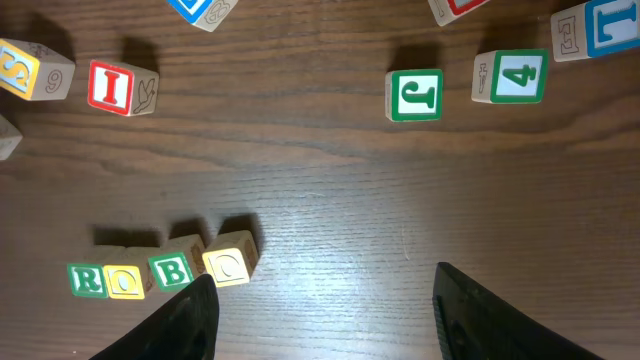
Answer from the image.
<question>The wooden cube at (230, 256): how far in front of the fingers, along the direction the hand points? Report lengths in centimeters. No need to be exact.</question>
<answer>The wooden cube at (230, 256): 12 cm.</answer>
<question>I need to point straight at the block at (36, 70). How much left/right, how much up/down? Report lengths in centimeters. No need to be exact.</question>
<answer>Correction is 18 cm to the left and 5 cm up.</answer>
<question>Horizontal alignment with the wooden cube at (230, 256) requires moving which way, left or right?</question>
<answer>For the wooden cube at (230, 256), it's left.</answer>
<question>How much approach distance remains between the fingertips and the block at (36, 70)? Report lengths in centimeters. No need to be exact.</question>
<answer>15 cm in the pointing direction.</answer>
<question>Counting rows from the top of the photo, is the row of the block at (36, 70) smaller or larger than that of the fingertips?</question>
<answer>The row number is smaller for the block at (36, 70).</answer>
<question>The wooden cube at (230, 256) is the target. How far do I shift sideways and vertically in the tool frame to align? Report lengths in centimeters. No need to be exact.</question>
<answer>To line the gripper up with the wooden cube at (230, 256) in its own frame, it should move 6 cm to the left and 8 cm down.</answer>
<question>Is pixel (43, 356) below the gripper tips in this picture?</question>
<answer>Yes.</answer>
